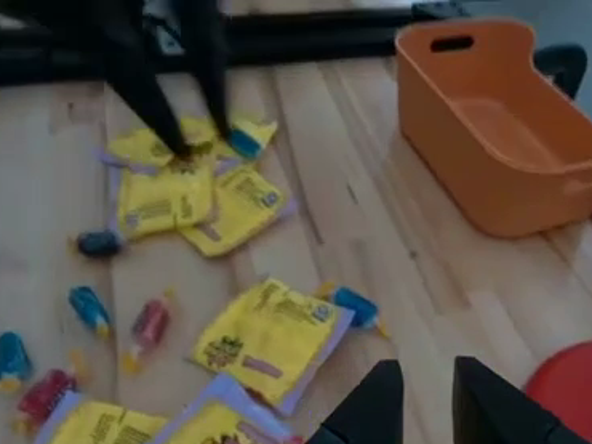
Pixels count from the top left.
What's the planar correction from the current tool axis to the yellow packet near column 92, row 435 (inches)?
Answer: 6.0in left, 4.3in down
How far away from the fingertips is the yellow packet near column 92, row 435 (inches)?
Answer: About 9.1in
